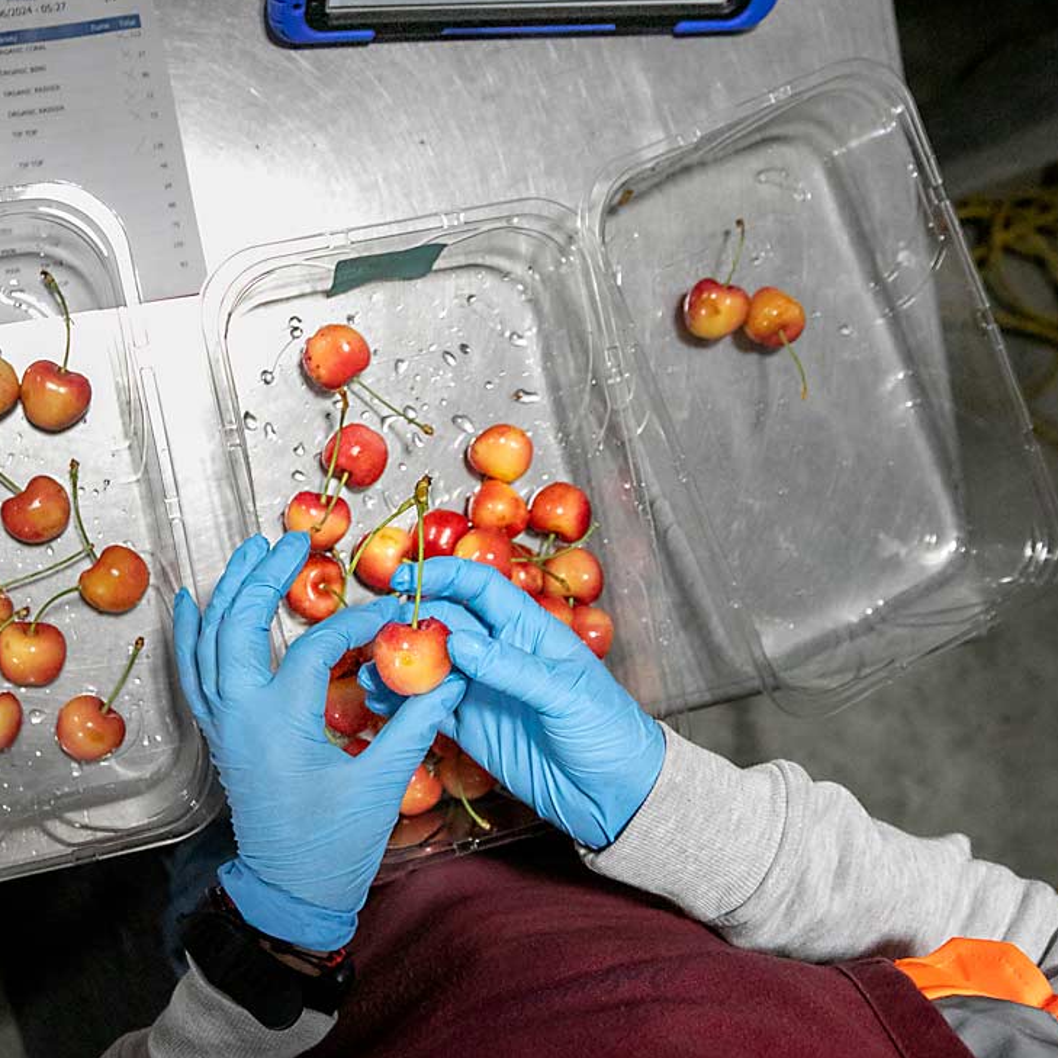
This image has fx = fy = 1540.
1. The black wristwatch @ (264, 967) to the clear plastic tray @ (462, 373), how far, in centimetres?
28.5
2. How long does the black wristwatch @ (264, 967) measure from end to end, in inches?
2.5
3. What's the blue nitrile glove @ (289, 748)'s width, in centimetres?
9.0
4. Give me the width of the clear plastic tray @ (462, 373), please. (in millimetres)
185
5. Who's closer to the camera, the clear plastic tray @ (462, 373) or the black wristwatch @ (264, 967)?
black wristwatch
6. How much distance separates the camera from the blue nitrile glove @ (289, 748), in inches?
23.2
